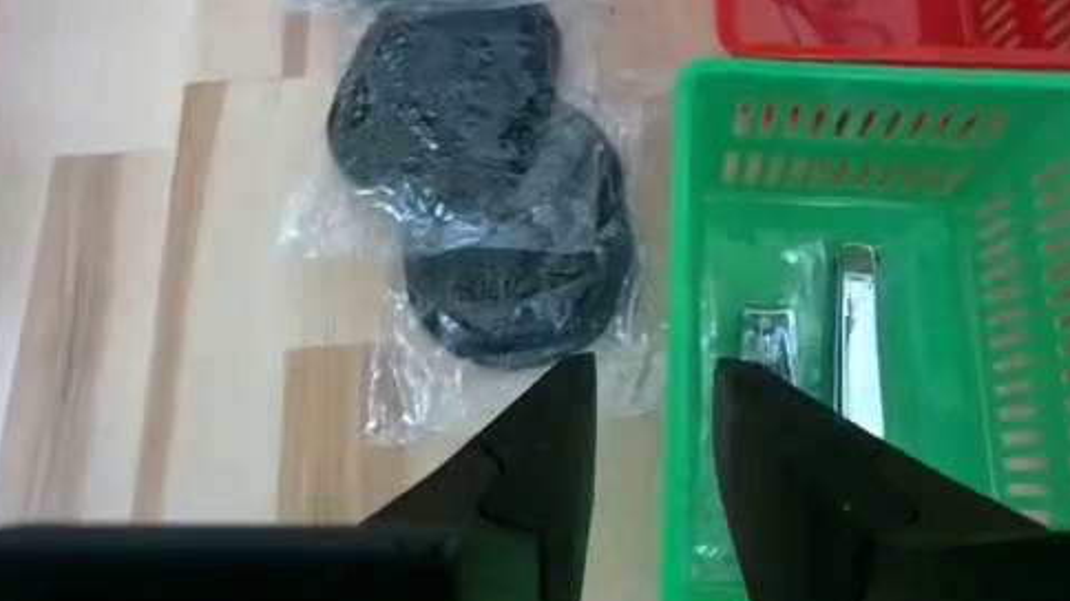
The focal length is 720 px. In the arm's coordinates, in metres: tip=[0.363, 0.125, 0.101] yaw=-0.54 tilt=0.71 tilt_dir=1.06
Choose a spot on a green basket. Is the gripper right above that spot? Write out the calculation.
Green basket: pixel (951, 166)
Where the gripper would land: (630, 448)
Offset right in the picture ≈ 0.098 m
Offset up in the picture ≈ 0.081 m
Picture right, in the arm's axes = (cos(yaw), sin(yaw)) = (cos(-0.54), sin(-0.54)) = (0.858, -0.514)
Picture up, in the arm's axes = (-sin(yaw), cos(yaw)) = (0.514, 0.858)
Move = offset right × picture right + offset up × picture up = 0.098 × (0.858, -0.514) + 0.081 × (0.514, 0.858) = (0.126, 0.019) m
New position = tip + move = (0.363, 0.125) + (0.126, 0.019) = (0.489, 0.144) m
Length of the move = √(0.126² + 0.019²) = 0.127 m
Lined up (within 0.02 m)? 0.127 ≥ 0.02, so no
